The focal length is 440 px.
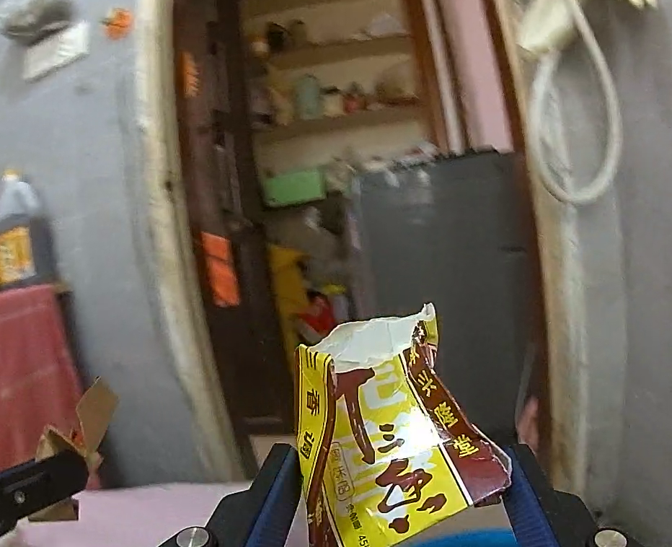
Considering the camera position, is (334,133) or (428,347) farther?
(334,133)

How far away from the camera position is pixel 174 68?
0.812 metres

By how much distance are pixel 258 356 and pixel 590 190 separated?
1.275m

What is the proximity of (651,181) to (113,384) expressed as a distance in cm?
104.4

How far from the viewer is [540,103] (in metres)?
0.588

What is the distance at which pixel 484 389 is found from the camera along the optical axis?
45.06 inches

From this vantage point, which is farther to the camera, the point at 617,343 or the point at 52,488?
the point at 617,343

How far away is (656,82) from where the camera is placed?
51.0 centimetres

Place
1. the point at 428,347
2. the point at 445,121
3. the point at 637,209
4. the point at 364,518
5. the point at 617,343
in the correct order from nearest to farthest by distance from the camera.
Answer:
the point at 364,518
the point at 428,347
the point at 637,209
the point at 617,343
the point at 445,121

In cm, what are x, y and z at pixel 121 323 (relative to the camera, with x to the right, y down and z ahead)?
(-41.4, 8.2, 77.8)

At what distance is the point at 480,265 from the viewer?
112.1cm

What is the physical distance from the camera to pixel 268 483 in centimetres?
9.4

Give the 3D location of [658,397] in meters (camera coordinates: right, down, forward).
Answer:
(0.568, 0.203, 0.610)

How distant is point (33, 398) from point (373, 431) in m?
0.731

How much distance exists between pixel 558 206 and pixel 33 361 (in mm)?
961

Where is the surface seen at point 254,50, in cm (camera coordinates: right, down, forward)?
(-42.0, -109.6, 196.2)

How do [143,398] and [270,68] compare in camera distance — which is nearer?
[143,398]

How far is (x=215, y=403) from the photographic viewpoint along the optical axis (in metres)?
0.814

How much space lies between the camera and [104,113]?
0.749m

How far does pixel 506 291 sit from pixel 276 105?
1406 millimetres

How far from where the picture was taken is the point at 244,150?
159.9 cm

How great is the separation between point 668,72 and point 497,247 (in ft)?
2.276

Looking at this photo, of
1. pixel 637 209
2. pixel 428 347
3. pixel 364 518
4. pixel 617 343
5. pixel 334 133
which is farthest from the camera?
pixel 334 133
